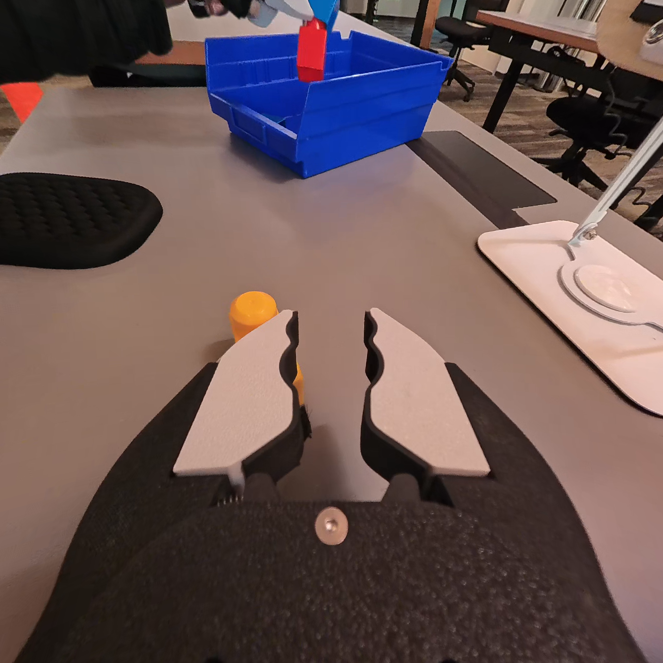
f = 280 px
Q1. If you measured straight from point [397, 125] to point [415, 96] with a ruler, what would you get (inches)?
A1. 1.6

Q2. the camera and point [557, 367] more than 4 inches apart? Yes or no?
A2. Yes.

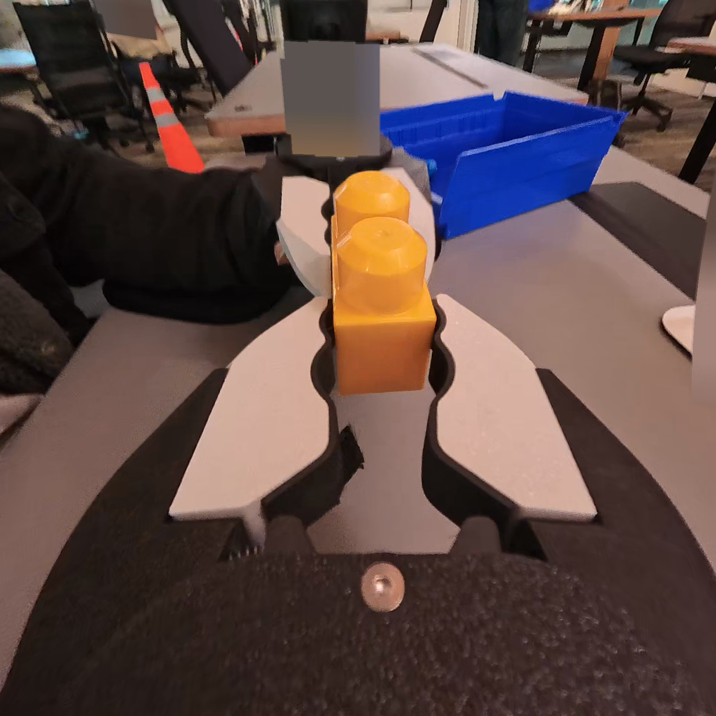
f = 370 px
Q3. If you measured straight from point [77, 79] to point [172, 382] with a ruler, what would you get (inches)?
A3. 138.3

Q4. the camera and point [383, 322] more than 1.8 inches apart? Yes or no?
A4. Yes.

